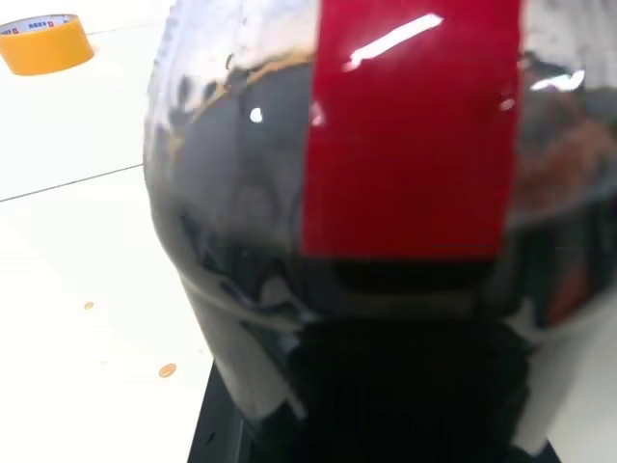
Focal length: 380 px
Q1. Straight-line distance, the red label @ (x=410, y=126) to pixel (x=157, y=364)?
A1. 12.2 centimetres.

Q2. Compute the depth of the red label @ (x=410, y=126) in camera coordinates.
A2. 10.3 centimetres.

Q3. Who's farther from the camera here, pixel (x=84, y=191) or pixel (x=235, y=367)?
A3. Pixel (x=84, y=191).

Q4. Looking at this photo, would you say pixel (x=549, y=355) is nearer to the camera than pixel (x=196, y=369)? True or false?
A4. True.

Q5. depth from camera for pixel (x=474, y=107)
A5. 11.3 centimetres.

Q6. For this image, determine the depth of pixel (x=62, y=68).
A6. 41.1 centimetres.

